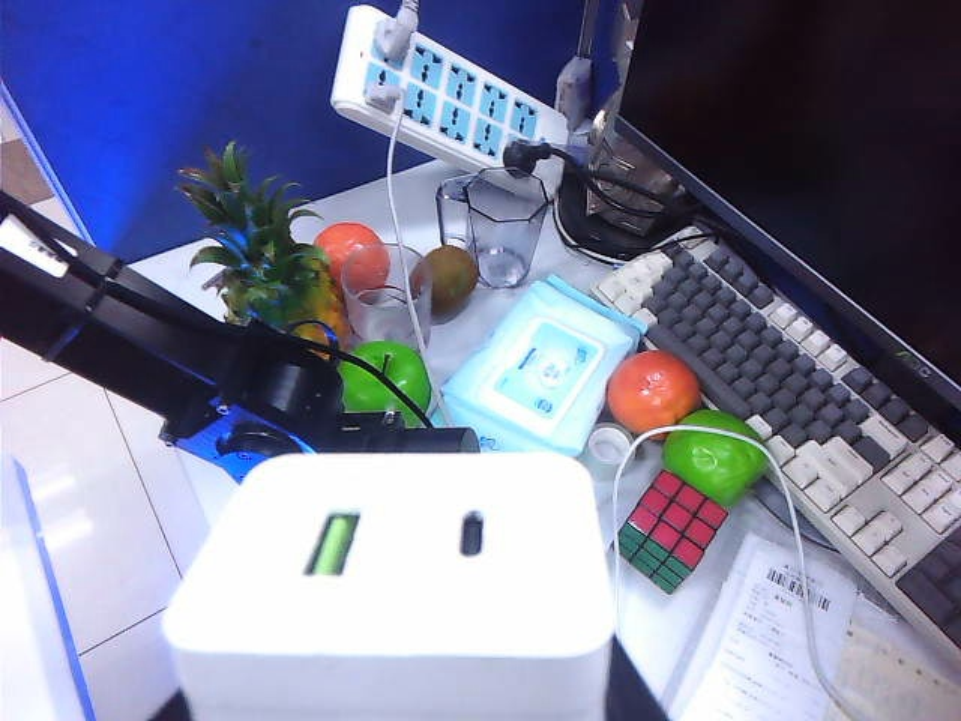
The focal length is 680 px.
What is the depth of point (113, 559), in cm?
134.5
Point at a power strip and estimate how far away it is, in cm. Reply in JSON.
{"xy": [452, 90], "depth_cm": 68.6}
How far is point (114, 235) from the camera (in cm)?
67.6
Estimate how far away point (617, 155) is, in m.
0.69
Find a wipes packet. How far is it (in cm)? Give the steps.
Location: (526, 368)
Endpoints: (484, 343), (601, 407)
Apparent size = sqrt((601 - 484)**2 + (407 - 343)**2) = 133 px
Physical size ~ 12.2 cm
Depth = focal length * physical size / apparent size = 680 * 12.2 / 133 = 62.4 cm
